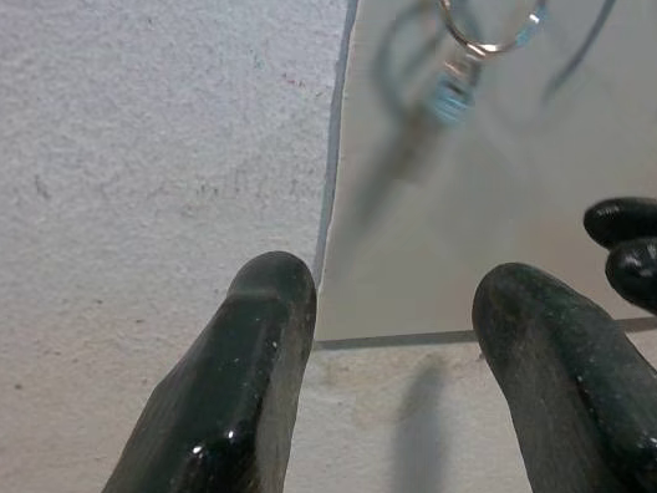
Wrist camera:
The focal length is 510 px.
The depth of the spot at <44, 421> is 0.196 meters.
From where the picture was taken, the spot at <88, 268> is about 0.175 meters away.
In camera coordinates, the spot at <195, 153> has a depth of 0.167 meters.
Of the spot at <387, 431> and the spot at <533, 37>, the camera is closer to the spot at <533, 37>.
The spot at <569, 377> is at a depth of 0.064 meters.
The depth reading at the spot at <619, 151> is 0.204 meters.
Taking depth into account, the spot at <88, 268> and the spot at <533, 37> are 0.172 meters apart.
